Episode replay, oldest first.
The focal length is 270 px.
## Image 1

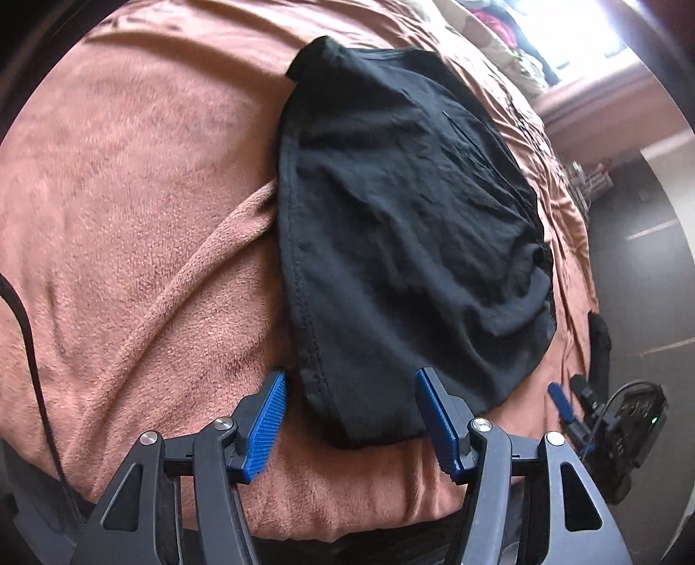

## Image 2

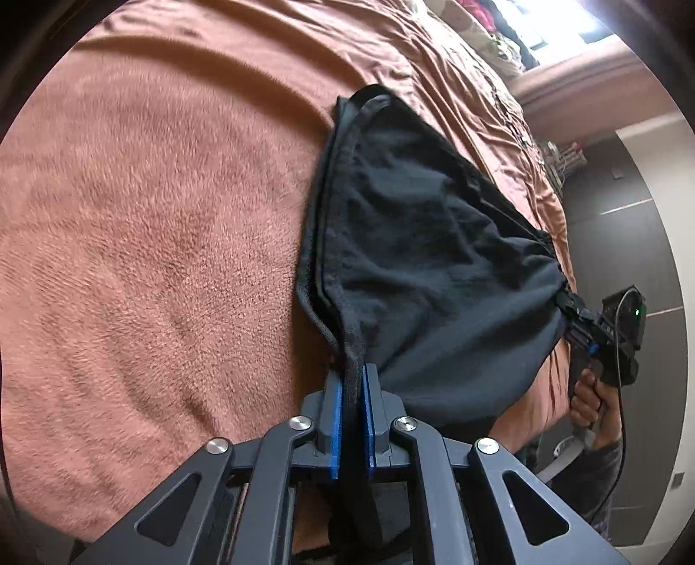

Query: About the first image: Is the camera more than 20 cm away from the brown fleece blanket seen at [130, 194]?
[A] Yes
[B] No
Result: [B] No
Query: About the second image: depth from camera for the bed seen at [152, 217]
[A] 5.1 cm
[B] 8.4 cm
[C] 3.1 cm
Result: [B] 8.4 cm
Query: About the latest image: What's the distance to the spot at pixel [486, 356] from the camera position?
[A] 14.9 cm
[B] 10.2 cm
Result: [A] 14.9 cm
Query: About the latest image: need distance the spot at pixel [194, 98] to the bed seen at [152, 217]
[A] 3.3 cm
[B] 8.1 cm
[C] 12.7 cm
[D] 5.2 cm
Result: [B] 8.1 cm
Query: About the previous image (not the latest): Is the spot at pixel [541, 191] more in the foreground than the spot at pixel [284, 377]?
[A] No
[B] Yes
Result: [A] No
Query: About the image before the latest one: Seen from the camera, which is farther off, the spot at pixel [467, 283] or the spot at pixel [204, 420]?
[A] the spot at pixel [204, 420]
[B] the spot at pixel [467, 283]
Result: [B] the spot at pixel [467, 283]
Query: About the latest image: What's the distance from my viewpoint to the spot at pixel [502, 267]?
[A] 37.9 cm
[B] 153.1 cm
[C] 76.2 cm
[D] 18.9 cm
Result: [D] 18.9 cm
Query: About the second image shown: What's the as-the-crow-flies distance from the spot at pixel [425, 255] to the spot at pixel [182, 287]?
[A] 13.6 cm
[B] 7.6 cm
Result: [A] 13.6 cm
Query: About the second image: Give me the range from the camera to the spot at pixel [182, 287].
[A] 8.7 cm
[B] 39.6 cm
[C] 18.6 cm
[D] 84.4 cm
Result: [A] 8.7 cm
